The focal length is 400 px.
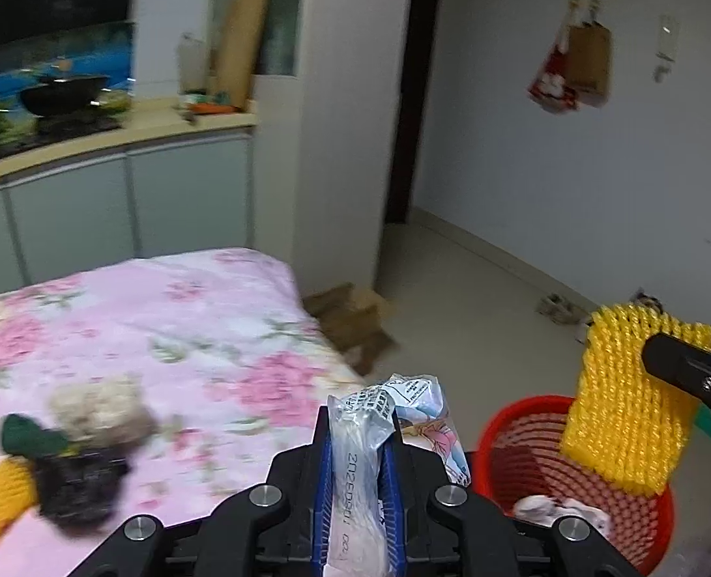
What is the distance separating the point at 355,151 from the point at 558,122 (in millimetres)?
1253

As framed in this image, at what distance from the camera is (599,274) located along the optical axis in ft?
5.694

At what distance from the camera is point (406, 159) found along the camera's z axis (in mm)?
2393

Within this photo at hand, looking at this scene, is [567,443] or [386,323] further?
[386,323]

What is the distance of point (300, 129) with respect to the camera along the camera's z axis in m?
0.939

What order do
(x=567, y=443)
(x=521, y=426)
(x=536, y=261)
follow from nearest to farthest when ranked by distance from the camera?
(x=567, y=443) < (x=521, y=426) < (x=536, y=261)

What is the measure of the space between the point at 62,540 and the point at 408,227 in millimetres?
2455

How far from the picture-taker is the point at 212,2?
1.230 meters

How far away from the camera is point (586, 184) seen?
1.669 metres

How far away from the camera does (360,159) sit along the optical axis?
109.1cm

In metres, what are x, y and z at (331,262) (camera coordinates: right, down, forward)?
(-0.073, -0.078, 1.219)

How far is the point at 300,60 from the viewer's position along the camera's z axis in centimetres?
85.6

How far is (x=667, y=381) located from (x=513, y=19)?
86.71 inches

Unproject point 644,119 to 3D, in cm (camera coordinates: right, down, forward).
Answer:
(127.0, -78.2, 132.6)

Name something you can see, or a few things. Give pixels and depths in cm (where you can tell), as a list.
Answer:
- basket [522, 450]: 36.5 cm
- beige wad [98, 404]: 22.0 cm
- crumpled plastic snack wrapper [385, 417]
- pink floral cloth [124, 333]: 33.7 cm
- net [629, 404]
- green scrap [23, 434]: 18.6 cm

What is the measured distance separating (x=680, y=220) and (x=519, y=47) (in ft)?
3.779

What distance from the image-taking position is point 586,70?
4.538 feet

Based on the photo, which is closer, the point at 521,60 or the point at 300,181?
the point at 300,181
